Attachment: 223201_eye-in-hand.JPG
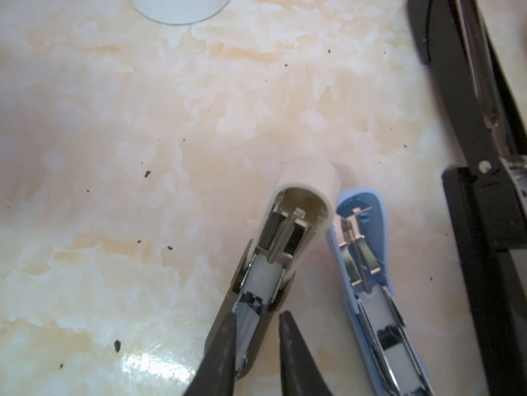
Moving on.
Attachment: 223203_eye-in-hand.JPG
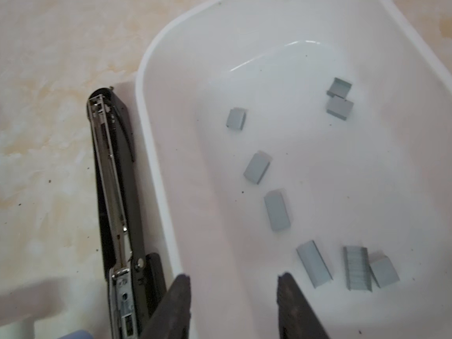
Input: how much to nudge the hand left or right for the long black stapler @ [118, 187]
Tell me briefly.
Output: Best guess: 3.2 inches to the left.
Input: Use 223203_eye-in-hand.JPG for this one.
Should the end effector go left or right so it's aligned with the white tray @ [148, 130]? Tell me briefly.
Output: Looks like left.
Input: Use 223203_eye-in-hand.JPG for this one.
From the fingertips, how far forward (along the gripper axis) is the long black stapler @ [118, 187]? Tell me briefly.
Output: Roughly 4.0 inches.
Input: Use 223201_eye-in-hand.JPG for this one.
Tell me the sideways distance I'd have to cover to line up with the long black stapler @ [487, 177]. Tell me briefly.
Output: It's 5.0 inches to the right.
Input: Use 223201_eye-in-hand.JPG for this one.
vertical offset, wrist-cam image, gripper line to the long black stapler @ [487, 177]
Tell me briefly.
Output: The long black stapler @ [487, 177] is 1.7 inches up.
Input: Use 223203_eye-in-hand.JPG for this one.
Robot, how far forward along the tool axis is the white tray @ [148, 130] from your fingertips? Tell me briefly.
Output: 3.3 inches forward.
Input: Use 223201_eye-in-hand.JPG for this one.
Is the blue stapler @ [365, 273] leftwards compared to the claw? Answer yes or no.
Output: No
